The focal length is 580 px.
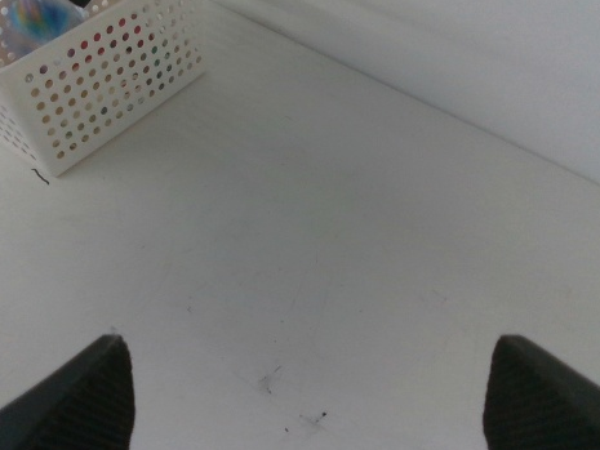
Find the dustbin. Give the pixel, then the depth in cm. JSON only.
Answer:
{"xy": [87, 70], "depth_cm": 55.4}

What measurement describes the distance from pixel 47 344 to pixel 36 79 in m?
0.232

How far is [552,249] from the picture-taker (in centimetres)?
55.9

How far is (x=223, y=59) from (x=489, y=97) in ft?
1.071

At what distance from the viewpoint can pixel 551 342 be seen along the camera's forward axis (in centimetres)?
49.5

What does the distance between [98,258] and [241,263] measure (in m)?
0.136

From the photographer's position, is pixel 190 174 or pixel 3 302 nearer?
pixel 3 302

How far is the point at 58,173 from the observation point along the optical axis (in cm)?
60.4

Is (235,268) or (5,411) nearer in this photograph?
(5,411)

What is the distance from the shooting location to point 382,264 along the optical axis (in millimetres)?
542

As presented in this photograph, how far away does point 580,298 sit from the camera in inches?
20.64

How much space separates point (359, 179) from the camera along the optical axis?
2.002 feet

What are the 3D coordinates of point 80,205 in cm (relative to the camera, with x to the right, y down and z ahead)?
(-22.3, -2.0, 58.6)

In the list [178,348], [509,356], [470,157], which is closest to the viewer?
[509,356]

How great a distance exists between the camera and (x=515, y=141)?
650 millimetres

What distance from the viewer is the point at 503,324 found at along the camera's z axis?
0.506 meters

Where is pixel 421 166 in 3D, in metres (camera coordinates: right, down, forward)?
(0.128, -0.061, 0.622)

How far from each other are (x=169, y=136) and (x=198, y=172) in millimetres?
68
